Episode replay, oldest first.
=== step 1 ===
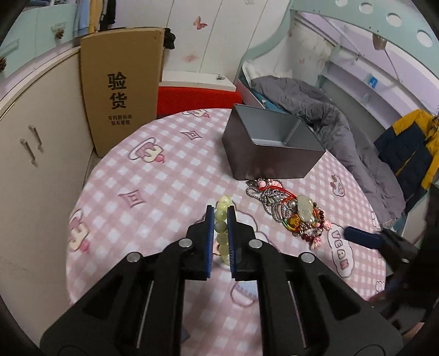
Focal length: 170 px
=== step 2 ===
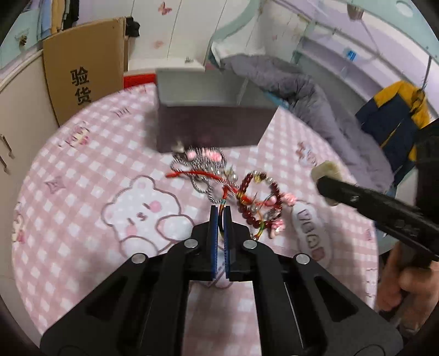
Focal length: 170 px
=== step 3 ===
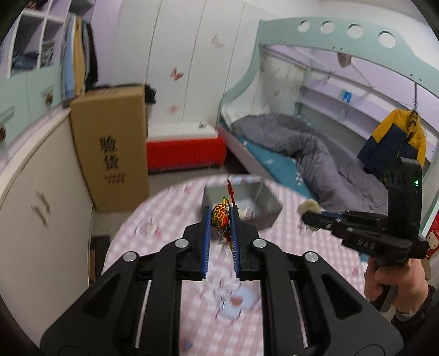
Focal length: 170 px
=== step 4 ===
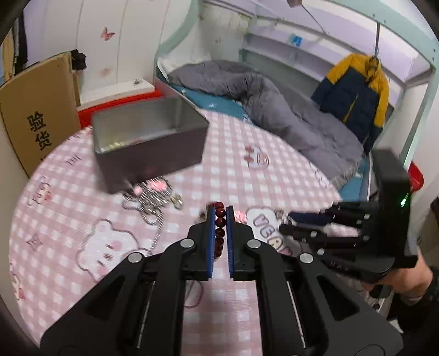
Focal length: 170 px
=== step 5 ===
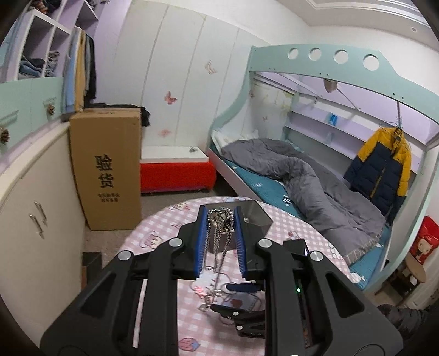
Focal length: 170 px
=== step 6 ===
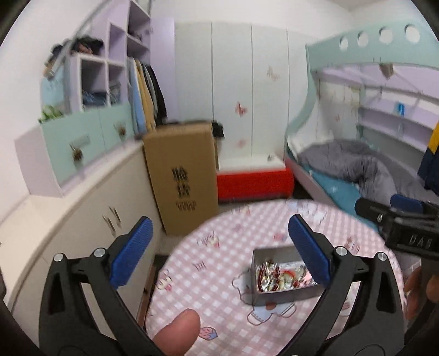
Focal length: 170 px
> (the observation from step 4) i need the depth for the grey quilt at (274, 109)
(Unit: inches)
I'd say 33 inches.
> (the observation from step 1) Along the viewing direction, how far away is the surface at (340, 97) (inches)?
Approximately 61 inches.
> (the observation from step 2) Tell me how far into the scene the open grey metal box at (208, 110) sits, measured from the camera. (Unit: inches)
Approximately 6 inches.
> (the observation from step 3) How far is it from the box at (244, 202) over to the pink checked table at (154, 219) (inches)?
approx 8 inches
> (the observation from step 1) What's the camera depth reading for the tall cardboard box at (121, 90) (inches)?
Roughly 28 inches.
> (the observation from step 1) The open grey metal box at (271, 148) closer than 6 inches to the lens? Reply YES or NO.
NO
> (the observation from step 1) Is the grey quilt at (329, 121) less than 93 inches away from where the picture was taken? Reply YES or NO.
YES
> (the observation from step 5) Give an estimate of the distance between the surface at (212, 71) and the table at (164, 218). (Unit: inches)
That's roughly 62 inches.
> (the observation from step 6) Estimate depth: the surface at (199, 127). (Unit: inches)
I'd say 42 inches.
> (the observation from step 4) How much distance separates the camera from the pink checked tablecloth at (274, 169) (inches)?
The depth is 11 inches.
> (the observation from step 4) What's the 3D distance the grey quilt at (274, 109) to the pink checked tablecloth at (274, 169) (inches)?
About 27 inches.
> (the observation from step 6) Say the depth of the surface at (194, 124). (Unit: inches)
48 inches from the camera.
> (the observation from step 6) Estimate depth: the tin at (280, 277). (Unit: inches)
Maybe 11 inches.
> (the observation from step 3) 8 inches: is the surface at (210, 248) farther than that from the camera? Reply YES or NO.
YES
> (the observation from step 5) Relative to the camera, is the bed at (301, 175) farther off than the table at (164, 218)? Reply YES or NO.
YES
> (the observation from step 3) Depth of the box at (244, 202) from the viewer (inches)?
Roughly 16 inches from the viewpoint.
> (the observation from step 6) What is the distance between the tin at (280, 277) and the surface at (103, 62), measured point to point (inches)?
Roughly 46 inches in a straight line.
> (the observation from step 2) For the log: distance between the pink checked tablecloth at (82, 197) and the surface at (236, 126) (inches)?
Somewhere around 7 inches.
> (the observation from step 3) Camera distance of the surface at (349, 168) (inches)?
The depth is 42 inches.
